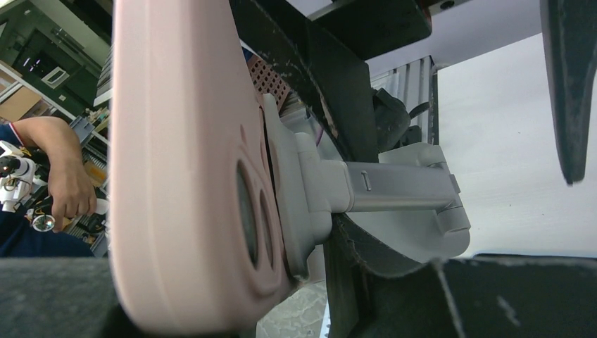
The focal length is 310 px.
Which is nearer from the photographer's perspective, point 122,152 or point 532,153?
point 122,152

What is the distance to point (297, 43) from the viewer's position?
122 millimetres

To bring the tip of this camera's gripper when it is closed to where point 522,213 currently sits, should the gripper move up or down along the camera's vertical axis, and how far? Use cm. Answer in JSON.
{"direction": "down", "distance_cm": 3.3}

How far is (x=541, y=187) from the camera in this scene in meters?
0.35

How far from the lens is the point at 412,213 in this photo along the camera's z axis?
175 millimetres

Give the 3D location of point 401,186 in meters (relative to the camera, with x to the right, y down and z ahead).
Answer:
(0.047, 0.007, 0.138)

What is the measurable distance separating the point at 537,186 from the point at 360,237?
0.36 metres

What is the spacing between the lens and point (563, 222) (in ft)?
1.02

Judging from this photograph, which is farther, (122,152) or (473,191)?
(473,191)

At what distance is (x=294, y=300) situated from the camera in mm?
444

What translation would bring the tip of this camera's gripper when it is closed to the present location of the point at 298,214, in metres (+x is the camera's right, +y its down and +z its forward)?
(0.002, -0.002, -0.046)

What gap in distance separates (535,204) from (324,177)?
0.34 m

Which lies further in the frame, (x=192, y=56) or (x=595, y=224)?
(x=595, y=224)

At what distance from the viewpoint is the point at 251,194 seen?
0.238 ft

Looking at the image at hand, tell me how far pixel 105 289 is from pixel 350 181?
100 millimetres

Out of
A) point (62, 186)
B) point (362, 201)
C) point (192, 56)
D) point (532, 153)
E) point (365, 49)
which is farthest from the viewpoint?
point (62, 186)

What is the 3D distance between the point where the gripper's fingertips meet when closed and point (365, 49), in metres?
0.09

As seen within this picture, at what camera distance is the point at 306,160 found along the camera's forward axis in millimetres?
121

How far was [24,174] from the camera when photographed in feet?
2.13

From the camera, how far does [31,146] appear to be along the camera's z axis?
2.219 ft

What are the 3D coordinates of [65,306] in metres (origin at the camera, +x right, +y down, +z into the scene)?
(-0.024, 0.014, 0.031)

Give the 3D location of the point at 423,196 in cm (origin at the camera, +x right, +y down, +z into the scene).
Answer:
(5.9, 1.3, 14.2)

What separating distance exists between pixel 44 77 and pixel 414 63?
551.0 cm

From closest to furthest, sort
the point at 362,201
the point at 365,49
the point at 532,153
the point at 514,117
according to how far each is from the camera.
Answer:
1. the point at 362,201
2. the point at 365,49
3. the point at 532,153
4. the point at 514,117

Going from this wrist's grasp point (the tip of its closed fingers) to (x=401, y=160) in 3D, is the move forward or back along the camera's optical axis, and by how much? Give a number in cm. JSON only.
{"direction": "forward", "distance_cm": 2.1}

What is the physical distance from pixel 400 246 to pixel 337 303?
3.83 inches

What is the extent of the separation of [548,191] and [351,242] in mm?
364
